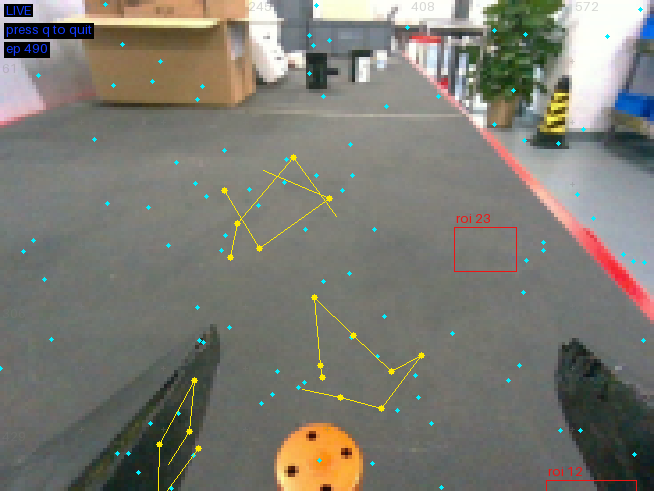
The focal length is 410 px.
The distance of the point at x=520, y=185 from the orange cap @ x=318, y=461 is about seventy-four centimetres.
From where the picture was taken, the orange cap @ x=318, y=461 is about twenty-two centimetres away.
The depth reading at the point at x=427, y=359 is thirty-nine centimetres.
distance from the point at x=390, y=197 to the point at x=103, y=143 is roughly seventy-three centimetres
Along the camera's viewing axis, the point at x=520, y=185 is eighty centimetres out.
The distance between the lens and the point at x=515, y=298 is forty-eight centimetres.
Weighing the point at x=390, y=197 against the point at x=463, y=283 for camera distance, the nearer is the point at x=463, y=283.
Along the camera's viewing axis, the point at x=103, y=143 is ninety-eight centimetres out.
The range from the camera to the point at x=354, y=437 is thirty-one centimetres.
